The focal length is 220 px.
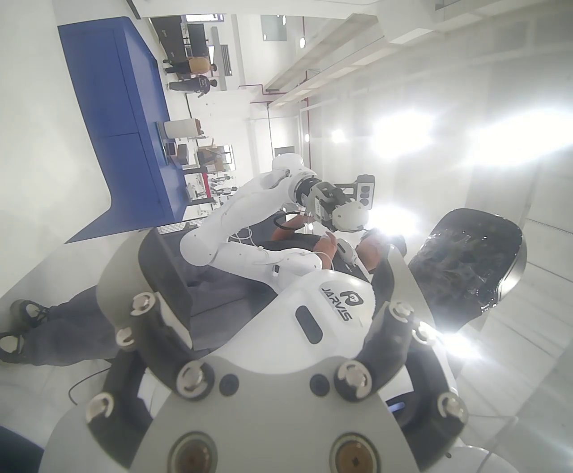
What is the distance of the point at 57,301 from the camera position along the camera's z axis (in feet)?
3.460

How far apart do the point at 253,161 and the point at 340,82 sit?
3.425 m

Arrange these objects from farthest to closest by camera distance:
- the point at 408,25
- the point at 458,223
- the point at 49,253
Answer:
the point at 408,25 → the point at 458,223 → the point at 49,253

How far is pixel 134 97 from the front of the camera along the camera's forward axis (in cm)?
62.1

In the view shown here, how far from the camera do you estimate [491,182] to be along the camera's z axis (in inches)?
139.91

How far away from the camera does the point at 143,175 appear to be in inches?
27.73

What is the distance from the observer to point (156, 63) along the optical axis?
0.865 meters

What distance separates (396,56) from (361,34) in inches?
38.37

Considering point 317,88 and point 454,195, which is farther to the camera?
point 317,88

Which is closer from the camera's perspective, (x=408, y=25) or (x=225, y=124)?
(x=408, y=25)

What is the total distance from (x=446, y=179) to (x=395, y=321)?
527.5cm

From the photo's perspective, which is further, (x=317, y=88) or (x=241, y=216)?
(x=317, y=88)

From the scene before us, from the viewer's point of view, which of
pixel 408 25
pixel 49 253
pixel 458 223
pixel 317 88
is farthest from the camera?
pixel 317 88

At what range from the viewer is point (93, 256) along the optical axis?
58.06 inches

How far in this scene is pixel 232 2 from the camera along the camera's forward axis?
3.404m

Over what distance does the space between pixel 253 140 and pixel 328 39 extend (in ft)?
11.056

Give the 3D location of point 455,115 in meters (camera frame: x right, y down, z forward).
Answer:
(3.305, -2.240, 3.745)

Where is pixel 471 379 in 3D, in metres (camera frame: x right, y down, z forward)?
(2.958, 2.194, 3.013)

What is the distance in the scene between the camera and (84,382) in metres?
1.022

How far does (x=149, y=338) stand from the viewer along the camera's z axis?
0.066 metres

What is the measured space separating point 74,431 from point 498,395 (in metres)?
4.602

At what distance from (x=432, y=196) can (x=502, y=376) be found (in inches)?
127.37

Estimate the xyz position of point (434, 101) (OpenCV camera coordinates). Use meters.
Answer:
(3.078, -2.656, 3.982)
